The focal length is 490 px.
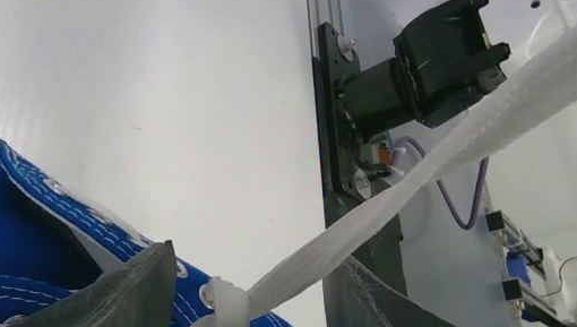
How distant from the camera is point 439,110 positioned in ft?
1.36

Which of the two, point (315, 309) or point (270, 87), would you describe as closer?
point (315, 309)

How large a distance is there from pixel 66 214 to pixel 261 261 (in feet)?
0.57

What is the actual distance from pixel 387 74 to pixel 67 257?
34.7 centimetres

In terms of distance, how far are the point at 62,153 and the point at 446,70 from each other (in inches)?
11.61

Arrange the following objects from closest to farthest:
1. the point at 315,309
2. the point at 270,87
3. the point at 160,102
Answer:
the point at 160,102
the point at 315,309
the point at 270,87

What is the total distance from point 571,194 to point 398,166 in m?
2.08

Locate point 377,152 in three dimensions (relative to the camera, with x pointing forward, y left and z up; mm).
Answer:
(496, -88, 11)

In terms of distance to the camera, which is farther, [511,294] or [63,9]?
[511,294]

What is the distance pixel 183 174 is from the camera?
27.9cm

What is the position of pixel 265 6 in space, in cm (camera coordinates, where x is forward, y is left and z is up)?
(43.6, 2.1, 13.6)

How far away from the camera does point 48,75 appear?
227mm

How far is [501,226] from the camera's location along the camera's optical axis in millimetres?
842

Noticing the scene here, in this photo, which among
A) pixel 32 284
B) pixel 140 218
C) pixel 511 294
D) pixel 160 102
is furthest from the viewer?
pixel 511 294

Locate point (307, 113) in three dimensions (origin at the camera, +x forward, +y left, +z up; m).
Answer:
(0.433, -0.015, 0.043)

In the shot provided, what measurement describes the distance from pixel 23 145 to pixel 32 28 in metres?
0.06

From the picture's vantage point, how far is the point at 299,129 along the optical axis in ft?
1.35

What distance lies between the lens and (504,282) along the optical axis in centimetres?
79.9

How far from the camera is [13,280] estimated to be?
0.14m

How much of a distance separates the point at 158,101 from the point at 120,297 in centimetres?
20.4

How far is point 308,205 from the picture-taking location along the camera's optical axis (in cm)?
38.2

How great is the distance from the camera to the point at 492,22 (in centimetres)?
38.4

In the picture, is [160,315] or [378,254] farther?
[378,254]
